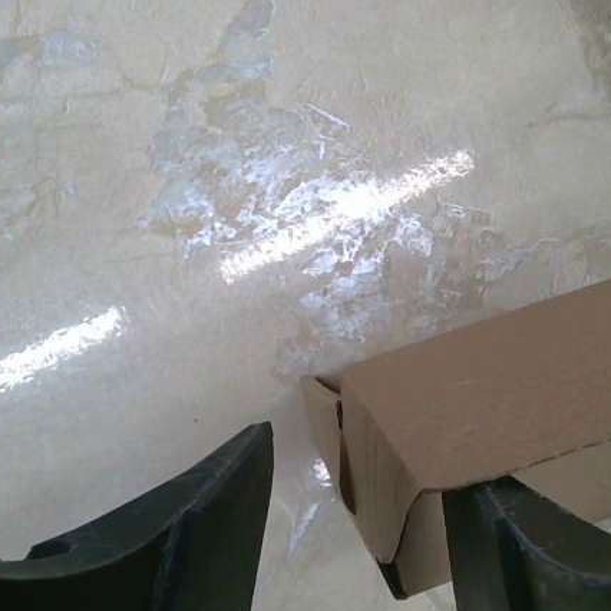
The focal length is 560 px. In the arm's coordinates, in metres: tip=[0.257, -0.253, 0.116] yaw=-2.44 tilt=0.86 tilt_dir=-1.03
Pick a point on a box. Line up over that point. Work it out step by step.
Box: pixel (572, 393)
Going straight down, the gripper lands at: (355, 439)
Gap right in the picture ≈ 0.048 m
Gap up in the picture ≈ 0.013 m
Picture right, in the arm's axes = (cos(yaw), sin(yaw)) = (cos(-2.44), sin(-2.44)) = (-0.764, -0.645)
Picture up, in the arm's axes = (-sin(yaw), cos(yaw)) = (0.645, -0.764)
Move = gap right × picture right + gap up × picture up = 0.048 × (-0.764, -0.645) + 0.013 × (0.645, -0.764) = (-0.028, -0.041) m
Target = tip + move = (0.257, -0.253) + (-0.028, -0.041) = (0.229, -0.294) m
Distance to move = √((-0.028)² + (-0.041)²) = 0.050 m
Lined up before moving (within 0.02 m)? 0.050 ≥ 0.02, so no
